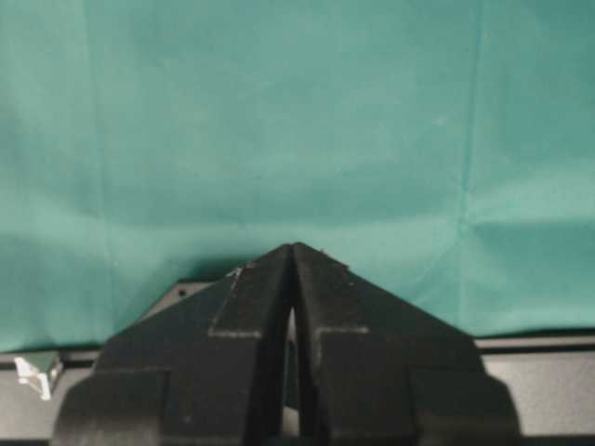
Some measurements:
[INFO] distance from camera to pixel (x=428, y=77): 0.320 m.
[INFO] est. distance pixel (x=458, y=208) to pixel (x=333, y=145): 0.081 m.
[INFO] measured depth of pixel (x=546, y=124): 0.328 m.
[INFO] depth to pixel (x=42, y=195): 0.344 m.
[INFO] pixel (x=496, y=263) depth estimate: 0.357 m.
